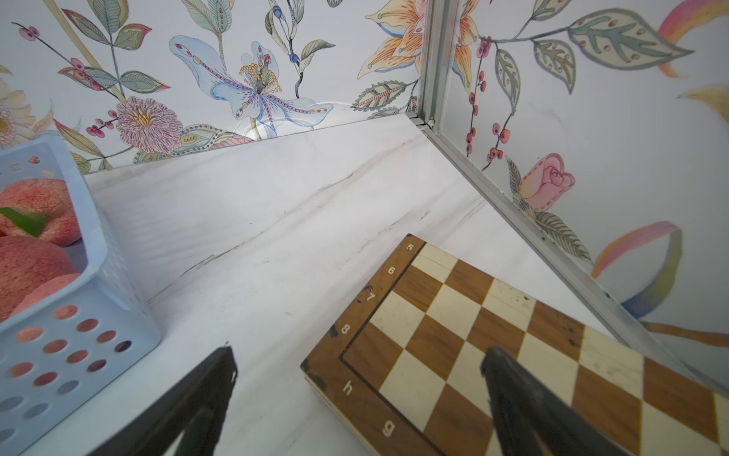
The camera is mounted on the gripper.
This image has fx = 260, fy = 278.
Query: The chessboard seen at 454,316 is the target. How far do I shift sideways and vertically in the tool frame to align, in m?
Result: right: 0.060 / down: 0.034
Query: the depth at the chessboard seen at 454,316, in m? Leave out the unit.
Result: 0.159
